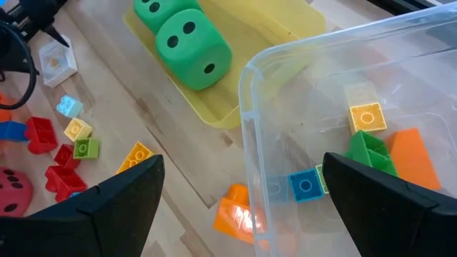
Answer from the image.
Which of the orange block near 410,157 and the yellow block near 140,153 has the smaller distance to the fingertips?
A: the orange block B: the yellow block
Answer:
A
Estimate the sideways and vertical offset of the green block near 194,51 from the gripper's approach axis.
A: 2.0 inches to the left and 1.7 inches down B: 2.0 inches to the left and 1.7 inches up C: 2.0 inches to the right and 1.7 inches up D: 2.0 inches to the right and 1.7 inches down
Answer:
B
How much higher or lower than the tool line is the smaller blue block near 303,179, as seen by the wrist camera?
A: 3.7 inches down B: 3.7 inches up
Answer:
A
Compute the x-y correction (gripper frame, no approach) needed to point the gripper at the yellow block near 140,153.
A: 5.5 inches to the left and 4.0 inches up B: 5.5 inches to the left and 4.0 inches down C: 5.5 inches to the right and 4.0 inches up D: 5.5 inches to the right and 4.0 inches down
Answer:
B
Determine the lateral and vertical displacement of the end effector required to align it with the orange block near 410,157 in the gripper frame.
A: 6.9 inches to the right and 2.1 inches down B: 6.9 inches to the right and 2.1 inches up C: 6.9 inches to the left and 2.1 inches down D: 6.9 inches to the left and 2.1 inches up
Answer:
A
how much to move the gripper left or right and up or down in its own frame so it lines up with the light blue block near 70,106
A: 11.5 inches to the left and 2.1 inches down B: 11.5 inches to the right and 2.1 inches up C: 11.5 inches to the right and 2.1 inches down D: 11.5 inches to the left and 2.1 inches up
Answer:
A
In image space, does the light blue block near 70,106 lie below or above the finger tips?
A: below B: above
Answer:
B
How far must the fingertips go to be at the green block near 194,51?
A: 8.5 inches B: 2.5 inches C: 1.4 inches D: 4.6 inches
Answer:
A
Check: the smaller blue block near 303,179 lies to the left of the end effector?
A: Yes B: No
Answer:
B
